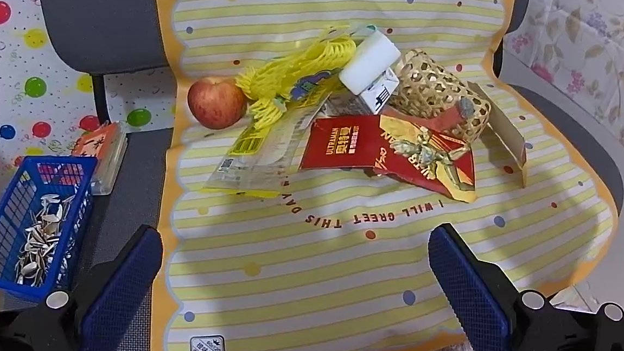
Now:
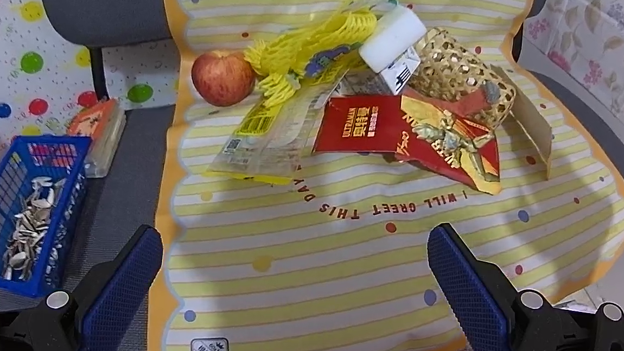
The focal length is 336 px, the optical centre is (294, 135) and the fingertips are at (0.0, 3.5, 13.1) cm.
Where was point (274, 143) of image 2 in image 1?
[263, 161]
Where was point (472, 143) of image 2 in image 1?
[447, 156]
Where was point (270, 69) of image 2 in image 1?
[259, 94]
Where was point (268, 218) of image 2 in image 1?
[259, 228]
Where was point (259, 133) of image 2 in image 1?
[250, 153]
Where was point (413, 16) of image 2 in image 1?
[388, 41]
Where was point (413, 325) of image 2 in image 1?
[393, 322]
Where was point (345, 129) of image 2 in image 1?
[328, 147]
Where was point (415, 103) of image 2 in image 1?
[393, 121]
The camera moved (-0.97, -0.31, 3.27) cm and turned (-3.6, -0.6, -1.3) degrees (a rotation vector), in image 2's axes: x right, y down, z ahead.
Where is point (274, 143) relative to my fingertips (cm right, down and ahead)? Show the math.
Match in image 1: (263, 161)
Lens distortion: small
With the camera's turn undone = (263, 161) rotated by (3.6, 0.6, 1.3) degrees = (266, 139)
Disparity in x = 266 - 274 = -8 px, too small to triangulate
Estimated depth ≈ 31.6 cm
Right of the camera = (x - centre x) * depth / focal length = (274 - 294) * 31.6 / 336 = -1.9 cm
Down from the camera = (y - centre y) * depth / focal length = (143 - 135) * 31.6 / 336 = 0.8 cm
From the fingertips = (right, down, depth) - fingertips = (-1.9, 0.8, 31.6) - (0.0, 3.5, 13.1) = (-1.9, -2.7, 18.5) cm
Between the fingers? no
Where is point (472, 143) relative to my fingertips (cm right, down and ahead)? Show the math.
Match in image 1: (447, 156)
Lens distortion: too large to triangulate
Estimated depth ≈ 31.1 cm
Right of the camera ≈ 18.3 cm
Down from the camera ≈ 0.8 cm
From the fingertips = (right, down, depth) - fingertips = (18.3, 0.8, 31.1) - (0.0, 3.5, 13.1) = (18.3, -2.7, 18.0) cm
Between the fingers? no
